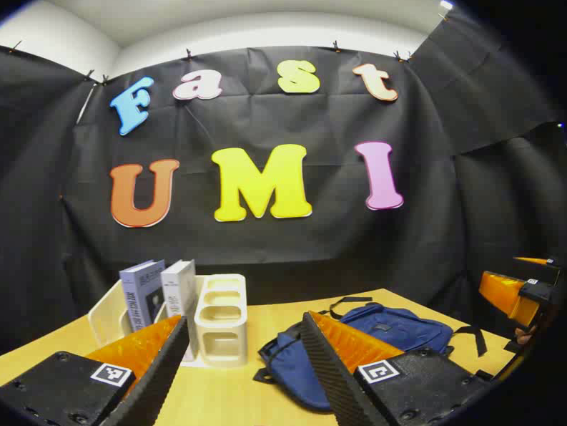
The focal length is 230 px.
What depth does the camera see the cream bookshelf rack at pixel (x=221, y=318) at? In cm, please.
40.1 cm

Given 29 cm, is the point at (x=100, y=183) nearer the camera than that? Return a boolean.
false

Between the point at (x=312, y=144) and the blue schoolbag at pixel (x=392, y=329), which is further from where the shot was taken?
the point at (x=312, y=144)

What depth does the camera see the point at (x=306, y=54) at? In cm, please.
86.5 cm

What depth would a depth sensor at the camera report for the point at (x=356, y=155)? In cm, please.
81.4 cm

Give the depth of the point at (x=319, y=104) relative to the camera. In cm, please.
84.2 cm

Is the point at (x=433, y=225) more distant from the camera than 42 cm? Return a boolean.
true

